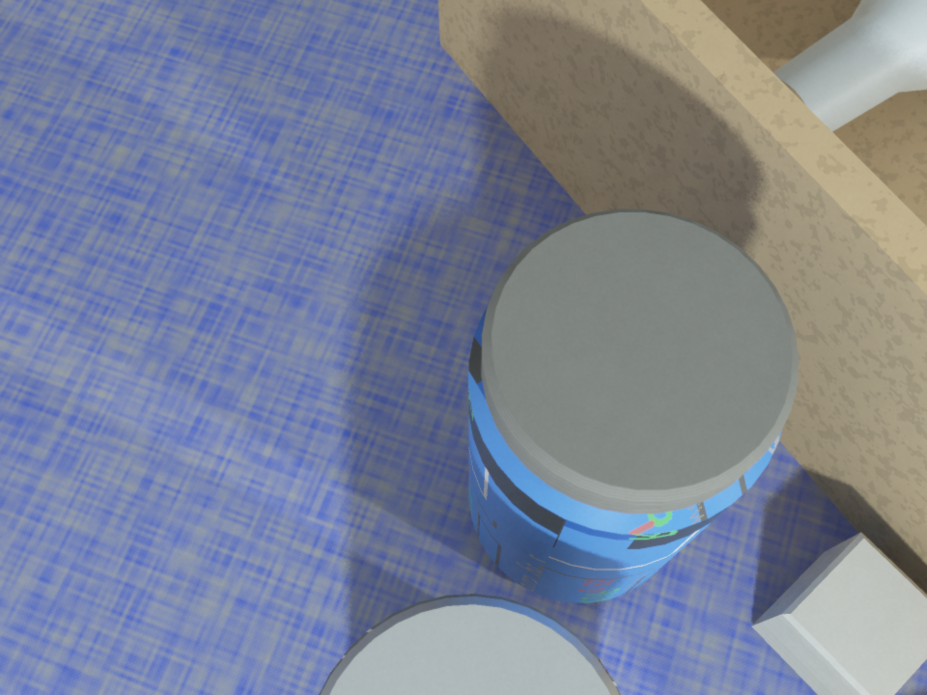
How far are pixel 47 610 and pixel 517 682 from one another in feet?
0.624

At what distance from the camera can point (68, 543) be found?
1.085ft

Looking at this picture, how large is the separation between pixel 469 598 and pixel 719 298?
0.084 metres

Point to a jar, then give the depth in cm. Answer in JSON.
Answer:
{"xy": [621, 399], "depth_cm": 20.0}

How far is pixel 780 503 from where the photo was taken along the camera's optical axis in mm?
334

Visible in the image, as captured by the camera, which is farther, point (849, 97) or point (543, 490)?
point (849, 97)

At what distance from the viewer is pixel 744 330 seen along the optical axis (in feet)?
0.675

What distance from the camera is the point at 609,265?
212 mm

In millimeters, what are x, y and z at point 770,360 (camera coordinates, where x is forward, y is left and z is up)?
(203, -64, -3)

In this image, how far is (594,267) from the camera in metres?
0.212

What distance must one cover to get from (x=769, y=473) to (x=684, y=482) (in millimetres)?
158

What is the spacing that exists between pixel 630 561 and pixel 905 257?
9.9cm

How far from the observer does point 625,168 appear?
327 millimetres

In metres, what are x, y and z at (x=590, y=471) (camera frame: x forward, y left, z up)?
(0.195, -0.025, -0.025)

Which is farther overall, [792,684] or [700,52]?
[792,684]

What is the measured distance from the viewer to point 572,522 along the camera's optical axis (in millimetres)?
212

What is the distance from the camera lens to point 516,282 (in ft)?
0.690

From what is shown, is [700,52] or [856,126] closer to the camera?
[700,52]
